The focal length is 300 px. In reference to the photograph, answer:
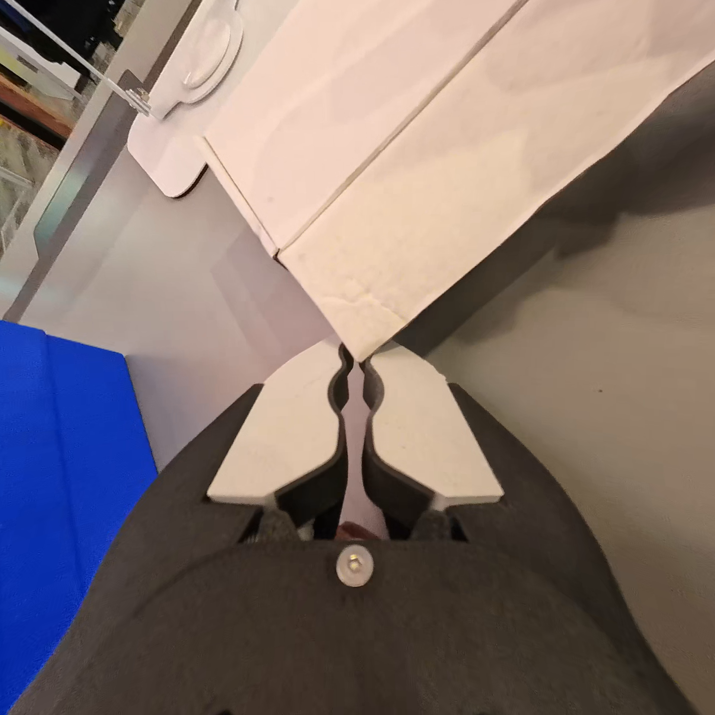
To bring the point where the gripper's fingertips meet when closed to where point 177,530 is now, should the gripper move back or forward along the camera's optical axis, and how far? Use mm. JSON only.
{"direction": "back", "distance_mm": 85}

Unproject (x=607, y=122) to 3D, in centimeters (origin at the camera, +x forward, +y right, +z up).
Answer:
(8.1, 6.8, 6.4)

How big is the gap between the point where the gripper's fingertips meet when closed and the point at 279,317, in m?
0.063

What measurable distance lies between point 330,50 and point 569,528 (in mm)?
165

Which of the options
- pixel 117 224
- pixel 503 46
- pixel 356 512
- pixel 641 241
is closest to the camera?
pixel 503 46

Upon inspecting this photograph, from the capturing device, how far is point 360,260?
4.02 inches

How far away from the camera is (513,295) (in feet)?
0.407

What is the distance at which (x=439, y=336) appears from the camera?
135 mm

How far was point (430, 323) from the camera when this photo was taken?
0.453 ft

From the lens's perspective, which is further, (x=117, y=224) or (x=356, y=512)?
(x=117, y=224)

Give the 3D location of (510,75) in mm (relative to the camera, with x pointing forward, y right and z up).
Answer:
(86, 44, 81)

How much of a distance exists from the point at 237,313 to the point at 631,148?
0.209m

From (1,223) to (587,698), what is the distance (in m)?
4.906

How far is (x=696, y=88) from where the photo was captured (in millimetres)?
108

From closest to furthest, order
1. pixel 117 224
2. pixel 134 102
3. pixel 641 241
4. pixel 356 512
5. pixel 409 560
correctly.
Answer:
pixel 409 560 < pixel 641 241 < pixel 356 512 < pixel 134 102 < pixel 117 224

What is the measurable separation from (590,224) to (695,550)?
0.368 feet

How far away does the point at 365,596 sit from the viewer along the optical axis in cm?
4.5

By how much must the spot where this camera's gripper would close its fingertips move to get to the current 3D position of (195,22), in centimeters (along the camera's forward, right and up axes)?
(15.3, -16.0, 31.9)

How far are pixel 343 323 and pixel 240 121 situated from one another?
10.6 centimetres

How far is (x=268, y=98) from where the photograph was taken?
4.91 inches

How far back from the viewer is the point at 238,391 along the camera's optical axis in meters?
0.185

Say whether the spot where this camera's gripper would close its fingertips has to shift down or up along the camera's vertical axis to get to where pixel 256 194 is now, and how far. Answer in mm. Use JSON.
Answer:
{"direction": "up", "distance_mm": 56}

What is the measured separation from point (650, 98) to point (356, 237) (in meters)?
0.085

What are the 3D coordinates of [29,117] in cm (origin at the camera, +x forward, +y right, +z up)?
(129.0, -140.8, 103.2)

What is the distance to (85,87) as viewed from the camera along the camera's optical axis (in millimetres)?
2639

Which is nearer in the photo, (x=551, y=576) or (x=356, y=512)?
(x=551, y=576)
